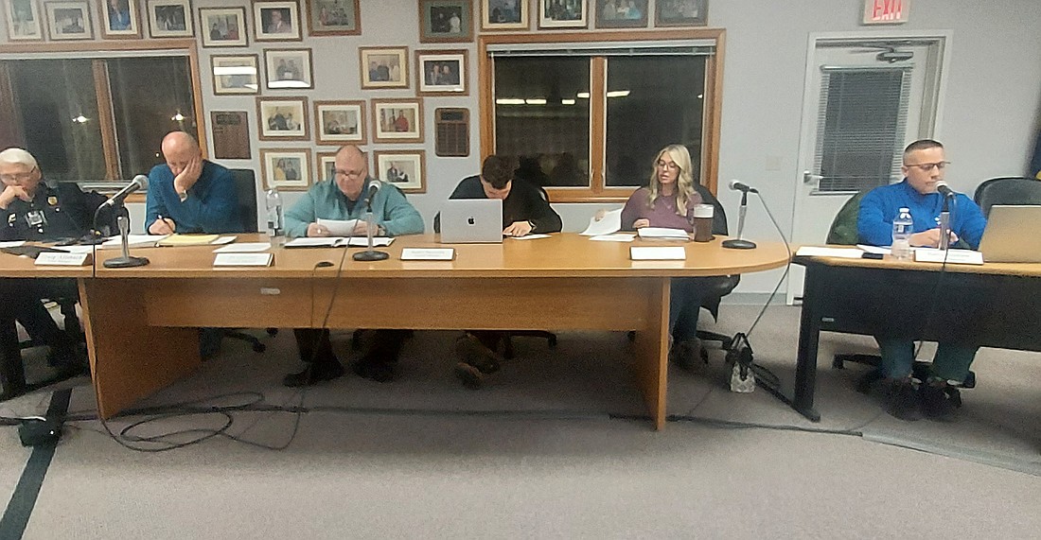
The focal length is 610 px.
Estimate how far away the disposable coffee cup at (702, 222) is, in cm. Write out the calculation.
Edges: (703, 203), (702, 242)
Real span ≈ 15.4 cm
Span in the image = √((703 − 702)² + (242 − 203)²) = 39 px
Depth = focal length × real span ÷ span in the image = 610 × 15.4 ÷ 39 = 240.9 cm
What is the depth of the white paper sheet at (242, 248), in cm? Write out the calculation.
Edges: (215, 249), (270, 248)
Real span ≈ 20.9 cm
Span in the image = √((270 − 215)² + (249 − 248)²) = 55 px
Depth = focal length × real span ÷ span in the image = 610 × 20.9 ÷ 55 = 231.8 cm
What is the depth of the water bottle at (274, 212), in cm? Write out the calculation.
Edges: (273, 187), (275, 237)
Real span ≈ 30.4 cm
Span in the image = √((275 − 273)² + (237 − 187)²) = 50 px
Depth = focal length × real span ÷ span in the image = 610 × 30.4 ÷ 50 = 370.9 cm
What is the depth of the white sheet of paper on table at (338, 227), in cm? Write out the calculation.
Edges: (316, 221), (359, 222)
Real span ≈ 18.4 cm
Span in the image = √((359 − 316)² + (222 − 221)²) = 43 px
Depth = focal length × real span ÷ span in the image = 610 × 18.4 ÷ 43 = 261.0 cm
